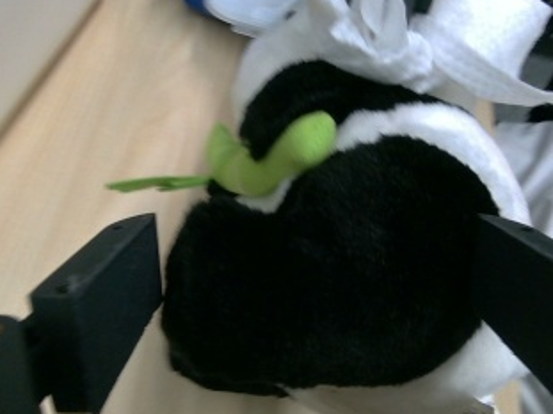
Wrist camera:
### If you measured from the camera, would pixel [66, 59] or pixel [528, 96] be closer?
pixel [528, 96]

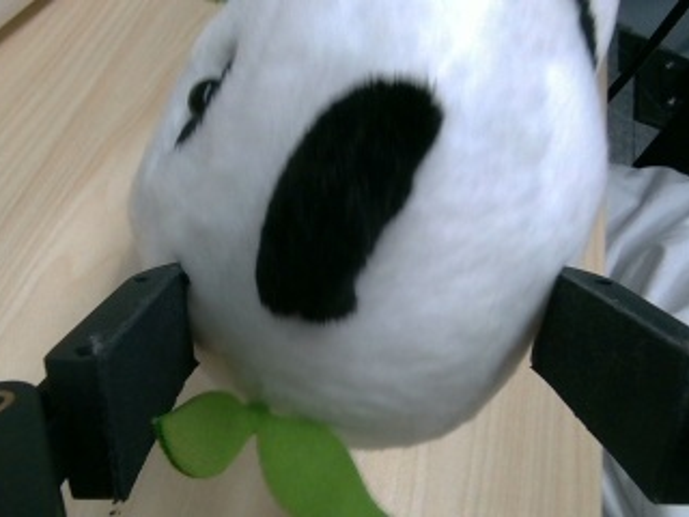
### If you measured from the camera, would pixel [171, 134] or pixel [72, 268] be closer?
pixel [171, 134]

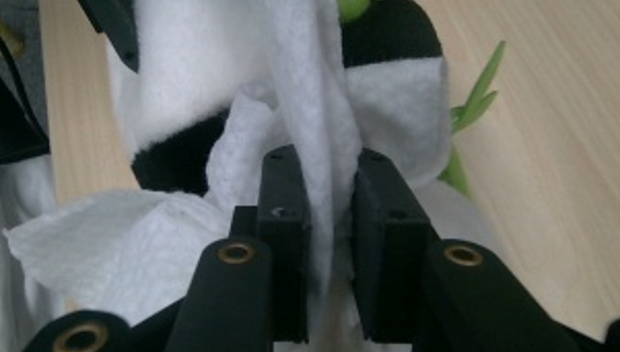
### If you measured from the camera, would pixel [600, 149] or pixel [412, 289] be closer?
pixel [412, 289]

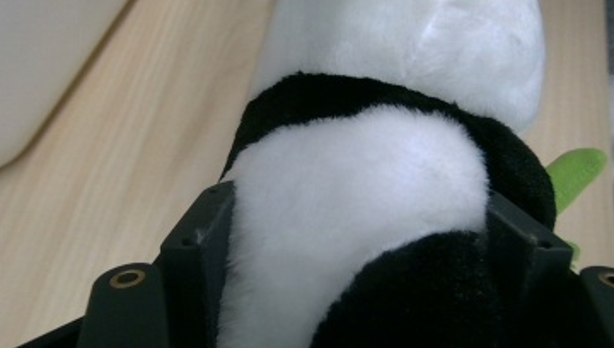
### If you measured from the camera, would pixel [86, 98] or pixel [481, 336] be closer?
pixel [481, 336]

